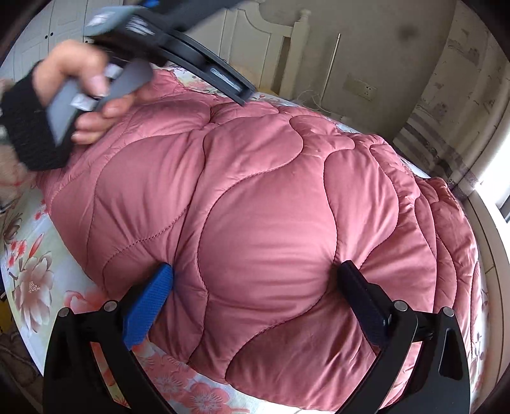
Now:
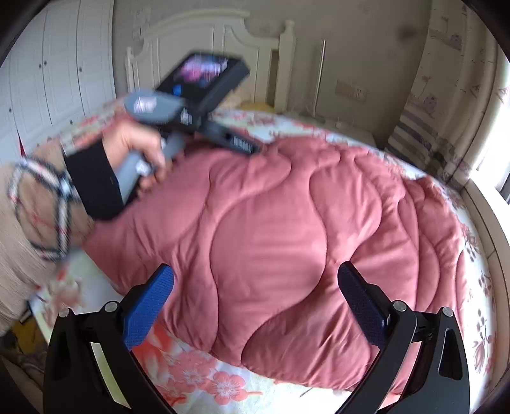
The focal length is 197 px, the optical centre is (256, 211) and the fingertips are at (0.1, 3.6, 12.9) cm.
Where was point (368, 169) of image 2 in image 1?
[385, 161]
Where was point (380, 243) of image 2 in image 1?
[396, 247]
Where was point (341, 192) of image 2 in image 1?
[359, 182]
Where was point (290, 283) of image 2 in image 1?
[293, 291]
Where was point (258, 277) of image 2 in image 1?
[253, 279]
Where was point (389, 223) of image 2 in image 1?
[406, 225]
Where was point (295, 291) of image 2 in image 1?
[298, 299]
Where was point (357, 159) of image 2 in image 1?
[373, 148]
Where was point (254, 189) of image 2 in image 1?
[257, 168]
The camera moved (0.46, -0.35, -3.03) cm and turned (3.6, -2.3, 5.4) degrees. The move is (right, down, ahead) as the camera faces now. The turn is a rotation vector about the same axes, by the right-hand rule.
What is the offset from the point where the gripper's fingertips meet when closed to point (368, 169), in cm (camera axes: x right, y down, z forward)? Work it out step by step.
In image 1: (385, 161)
Lens distortion: too large to triangulate
Depth by eye ≈ 18.3 cm
Right of the camera ≈ 12.0 cm
Down from the camera ≈ -4.4 cm
Offset = (right, down, depth) − fingertips = (12.0, -4.4, 18.3) − (0.1, 3.6, 12.9) = (11.9, -8.0, 5.4) cm
Would the fingertips close on that exact spot? no
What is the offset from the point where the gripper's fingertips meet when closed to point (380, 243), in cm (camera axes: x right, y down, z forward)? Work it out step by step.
In image 1: (396, 247)
Lens distortion: too large to triangulate
Depth by eye ≈ 13.4 cm
Right of the camera ≈ 10.0 cm
Down from the camera ≈ 2.6 cm
Offset = (right, down, depth) − fingertips = (10.0, 2.6, 13.4) − (0.1, 3.6, 12.9) = (9.9, -1.0, 0.5) cm
Would the fingertips close on that exact spot? no
